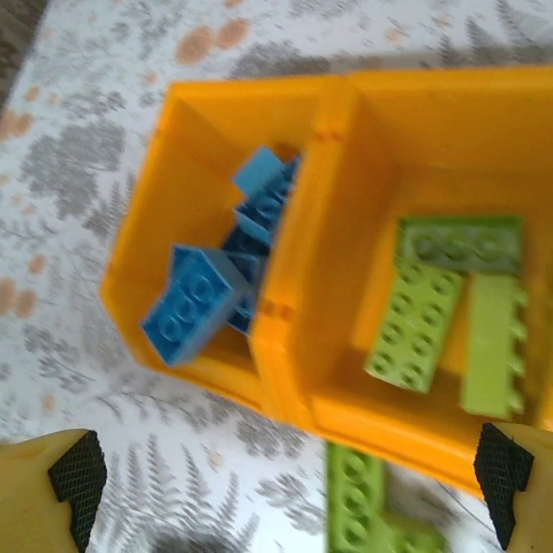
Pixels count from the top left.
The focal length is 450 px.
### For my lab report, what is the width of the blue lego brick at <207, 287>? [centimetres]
I'd put it at 4 cm.

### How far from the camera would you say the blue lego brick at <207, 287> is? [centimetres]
It's roughly 24 cm from the lens.

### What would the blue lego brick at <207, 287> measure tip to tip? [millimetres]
It comes to about 67 mm.

